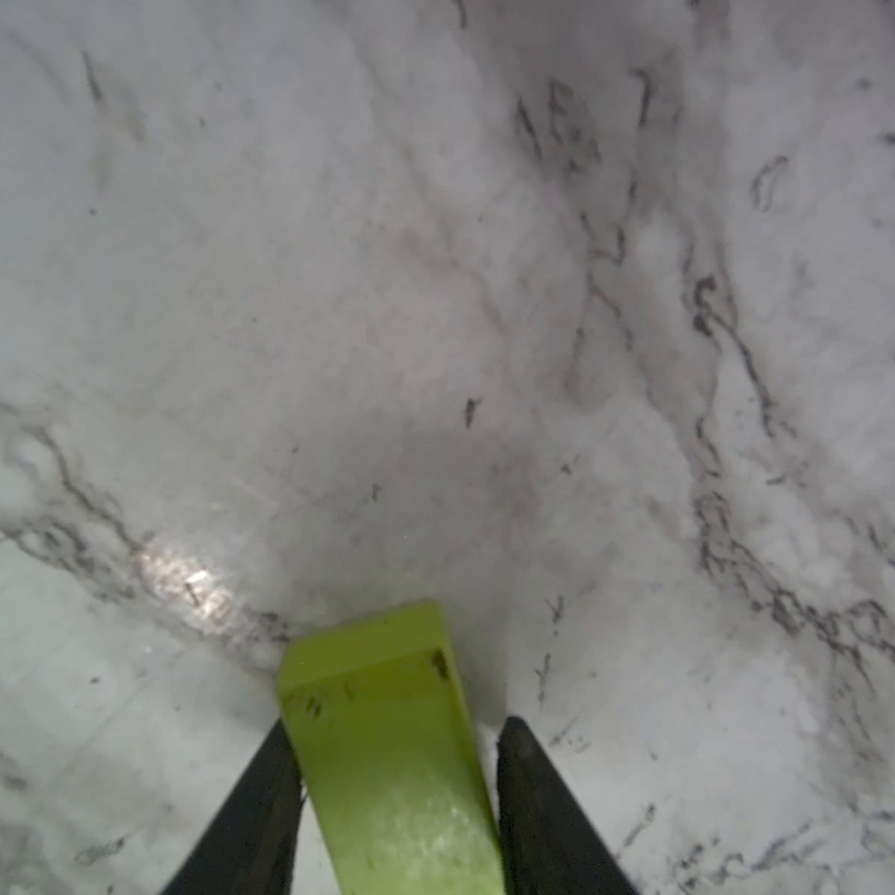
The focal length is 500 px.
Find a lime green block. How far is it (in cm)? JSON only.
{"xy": [369, 685], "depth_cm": 8.0}
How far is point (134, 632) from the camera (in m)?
0.09
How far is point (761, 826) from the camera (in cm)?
11.0
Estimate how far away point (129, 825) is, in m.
0.10
